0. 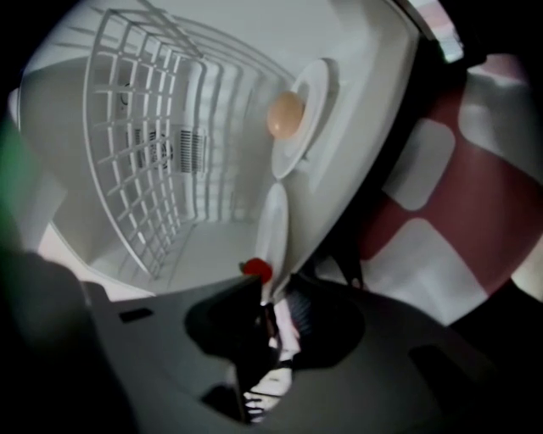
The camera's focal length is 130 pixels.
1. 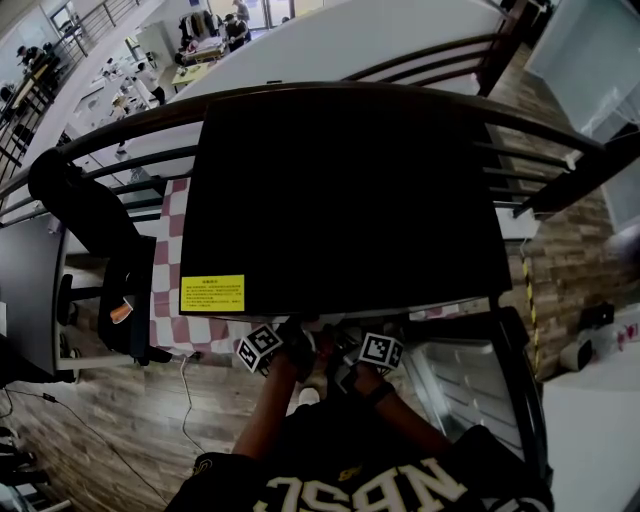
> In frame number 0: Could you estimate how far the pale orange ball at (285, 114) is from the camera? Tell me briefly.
Close to 12.0 centimeters.
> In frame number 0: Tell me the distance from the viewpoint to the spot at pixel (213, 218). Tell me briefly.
32.5 centimeters from the camera.
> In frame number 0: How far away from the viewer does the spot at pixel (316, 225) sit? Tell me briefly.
Around 10.9 centimeters.
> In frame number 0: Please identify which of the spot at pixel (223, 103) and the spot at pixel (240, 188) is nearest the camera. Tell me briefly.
The spot at pixel (223, 103) sits closer.
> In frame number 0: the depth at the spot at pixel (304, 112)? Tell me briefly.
Approximately 11.8 centimeters.
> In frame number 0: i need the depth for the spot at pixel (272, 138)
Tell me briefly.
The spot at pixel (272, 138) sits about 23.1 centimeters away.
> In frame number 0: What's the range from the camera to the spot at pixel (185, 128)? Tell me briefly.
Depth: 18.9 centimeters.
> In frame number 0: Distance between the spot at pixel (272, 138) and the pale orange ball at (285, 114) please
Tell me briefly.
They're about 11.9 centimeters apart.
